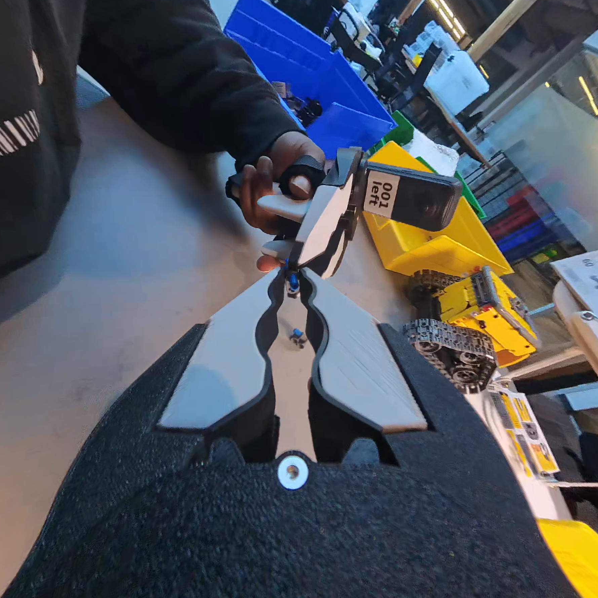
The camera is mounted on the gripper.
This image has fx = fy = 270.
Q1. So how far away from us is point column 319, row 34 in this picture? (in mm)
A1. Approximately 2330 millimeters.

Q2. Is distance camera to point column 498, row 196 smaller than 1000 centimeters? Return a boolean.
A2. True

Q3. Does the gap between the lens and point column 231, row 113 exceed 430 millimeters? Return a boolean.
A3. False

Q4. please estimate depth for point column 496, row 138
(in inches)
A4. Approximately 195.4 inches.

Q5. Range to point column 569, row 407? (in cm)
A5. Approximately 286.9 centimeters.

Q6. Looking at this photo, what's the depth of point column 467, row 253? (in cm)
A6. Approximately 42.7 centimeters.

